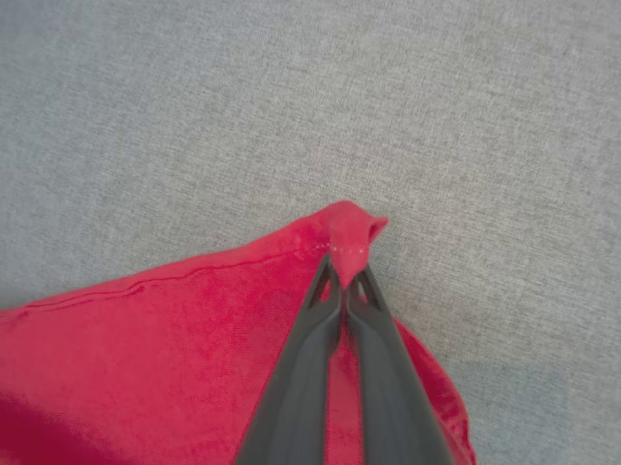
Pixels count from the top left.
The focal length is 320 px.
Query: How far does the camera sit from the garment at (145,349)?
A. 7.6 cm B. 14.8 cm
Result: B
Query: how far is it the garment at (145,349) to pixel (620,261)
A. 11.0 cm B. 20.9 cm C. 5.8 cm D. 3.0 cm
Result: B
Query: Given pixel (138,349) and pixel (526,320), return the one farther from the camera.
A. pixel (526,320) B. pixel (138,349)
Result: B
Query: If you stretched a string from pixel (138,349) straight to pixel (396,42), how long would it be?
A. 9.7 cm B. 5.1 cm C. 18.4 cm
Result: C
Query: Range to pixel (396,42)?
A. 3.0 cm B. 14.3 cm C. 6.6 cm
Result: B
